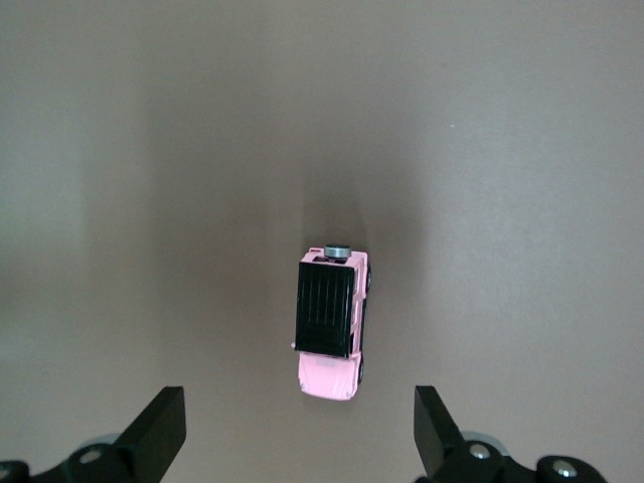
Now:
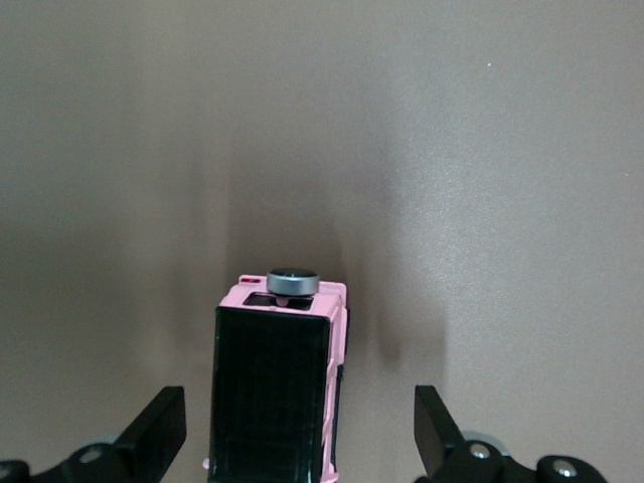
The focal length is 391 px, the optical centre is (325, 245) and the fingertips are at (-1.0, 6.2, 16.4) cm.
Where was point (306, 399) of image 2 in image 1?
[342, 307]
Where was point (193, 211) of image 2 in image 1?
[285, 211]
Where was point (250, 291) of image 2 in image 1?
[315, 255]
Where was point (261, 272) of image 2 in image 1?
[321, 245]
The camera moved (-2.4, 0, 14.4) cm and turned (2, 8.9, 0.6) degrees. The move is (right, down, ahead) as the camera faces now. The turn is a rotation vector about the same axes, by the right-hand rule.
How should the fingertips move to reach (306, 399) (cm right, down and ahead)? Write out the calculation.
Match in image 1: (342, 307)
Lens distortion: small
Without the rotation = (342, 307) rotated by (-2, -8.9, -0.6) degrees = (282, 322)
Shift in y = 322 - 399 = -77 px
Pixels from centre = 322 - 245 = 77 px
Depth = (focal length * move down - pixels from centre * move ahead) / shift = (391 * 0 - 77 * 14.4) / (-77) = (0 - 1108.8) / (-77) = -1108.8 / (-77) = 14.4 cm
Right of the camera = (x - centre x) * depth / focal length = (306 - 325) * 14.4 / 391 = -0.7 cm
Down from the camera = (y - centre y) * depth / focal length = (399 - 245) * 14.4 / 391 = 5.7 cm
Offset = (right, down, depth) - fingertips = (-0.7, 5.7, 14.4) - (-1.0, 6.2, 16.4) = (0.3, -0.5, -2.0) cm
Is that point where the fingertips would close? yes
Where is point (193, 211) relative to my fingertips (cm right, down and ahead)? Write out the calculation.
Match in image 1: (285, 211)
Lens distortion: small
Without the rotation = (285, 211) rotated by (-2, -8.9, -0.6) degrees = (222, 225)
Shift in x = 222 - 193 = 29 px
Pixels from centre = 222 - 325 = -103 px
Depth = (focal length * move right - pixels from centre * move ahead) / shift = (391 * (-2.4) - (-103) * 14.4) / 29 = (-938.4 - (-1483.2)) / 29 = 544.8 / 29 = 18.8 cm
Right of the camera = (x - centre x) * depth / focal length = (193 - 325) * 18.8 / 391 = -6.3 cm
Down from the camera = (y - centre y) * depth / focal length = (211 - 245) * 18.8 / 391 = -1.6 cm
Offset = (right, down, depth) - fingertips = (-6.3, -1.6, 18.8) - (-1.0, 6.2, 16.4) = (-5.3, -7.8, 2.4) cm
Is that point where the fingertips would close? no
